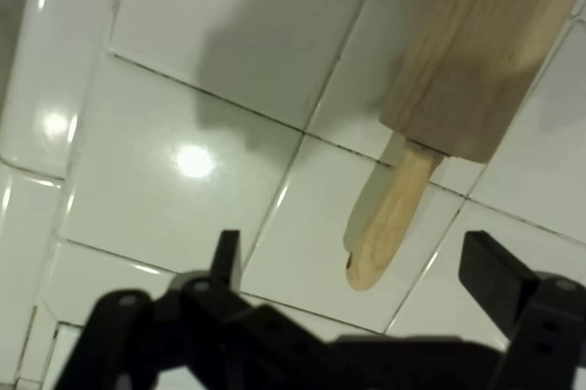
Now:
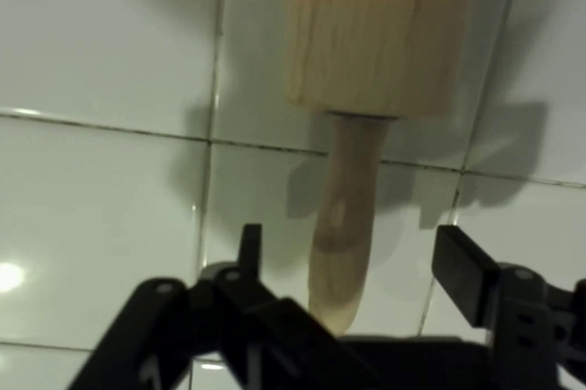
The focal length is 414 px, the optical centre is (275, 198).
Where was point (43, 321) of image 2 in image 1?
[129, 237]
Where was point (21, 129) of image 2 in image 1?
[167, 87]
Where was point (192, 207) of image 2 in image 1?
[275, 178]
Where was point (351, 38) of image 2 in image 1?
[451, 104]
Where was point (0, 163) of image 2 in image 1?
[141, 108]
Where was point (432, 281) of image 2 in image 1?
[427, 270]
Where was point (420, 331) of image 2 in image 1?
[403, 303]
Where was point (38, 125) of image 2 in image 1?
[181, 87]
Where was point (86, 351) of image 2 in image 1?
[155, 268]
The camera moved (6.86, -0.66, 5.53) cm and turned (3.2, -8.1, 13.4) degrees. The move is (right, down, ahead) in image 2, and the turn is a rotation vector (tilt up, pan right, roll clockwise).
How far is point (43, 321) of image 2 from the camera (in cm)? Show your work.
Same point in image 1: (129, 237)
Lens distortion: small
Corrected for the turn = (129, 237) rotated by (-3.2, 8.1, -13.4) degrees = (206, 284)
Disparity in x = 206 - 43 = 163 px
Pixels from centre = 206 - 275 = -69 px
Depth = (focal length · move right - pixels from centre · move ahead) / disparity = (414 · 6.86 - (-69) · 5.53) / 163 = (2840.04 - (-381.57)) / 163 = 3221.61 / 163 = 19.8 cm
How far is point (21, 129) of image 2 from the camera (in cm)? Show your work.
Same point in image 1: (167, 87)
Lens distortion: small
Corrected for the turn = (167, 87) rotated by (-3.2, 8.1, -13.4) degrees = (209, 134)
Disparity in x = 209 - 21 = 188 px
Pixels from centre = 209 - 275 = -66 px
Depth = (focal length · move right - pixels from centre · move ahead) / disparity = (414 · 6.86 - (-66) · 5.53) / 188 = (2840.04 - (-364.98)) / 188 = 3205.02 / 188 = 17.0 cm
